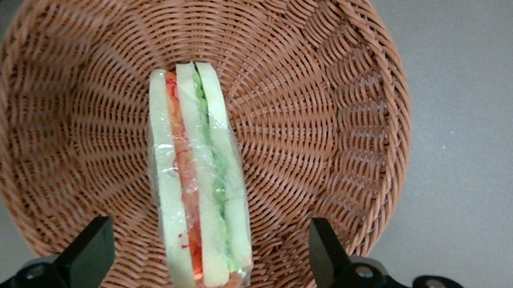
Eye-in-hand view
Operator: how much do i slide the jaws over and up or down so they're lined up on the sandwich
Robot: 1.1 cm left and 1.2 cm up.
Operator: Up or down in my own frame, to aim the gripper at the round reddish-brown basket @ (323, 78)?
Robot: Up.
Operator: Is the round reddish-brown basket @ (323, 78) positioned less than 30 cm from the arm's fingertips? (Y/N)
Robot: Y.
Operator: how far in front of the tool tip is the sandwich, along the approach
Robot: Roughly 2.7 cm.
